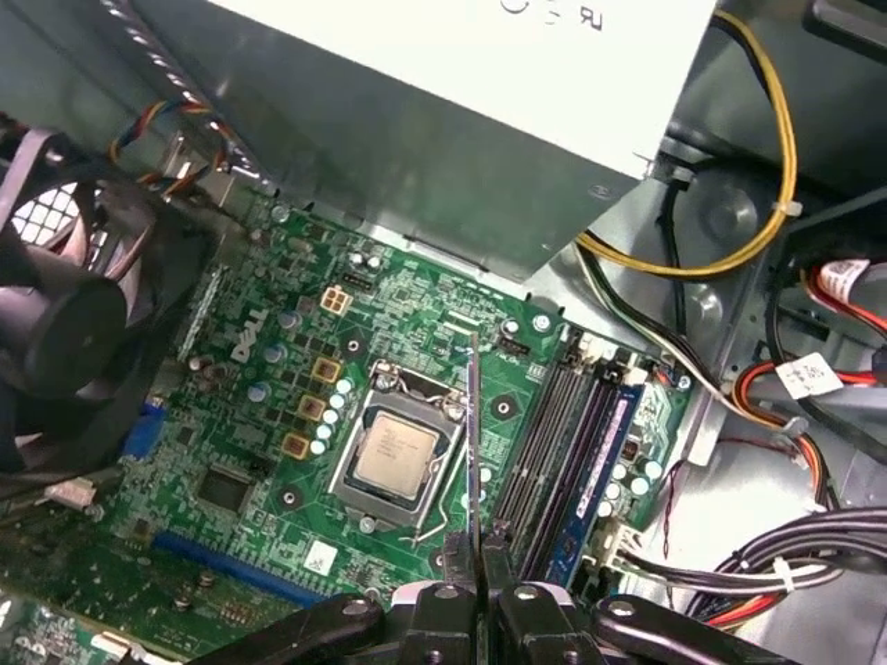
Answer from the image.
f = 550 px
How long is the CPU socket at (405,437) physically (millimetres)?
67 mm
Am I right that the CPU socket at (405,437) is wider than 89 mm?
No
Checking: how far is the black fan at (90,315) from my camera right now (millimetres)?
152 mm
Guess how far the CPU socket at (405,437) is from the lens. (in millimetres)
247 mm
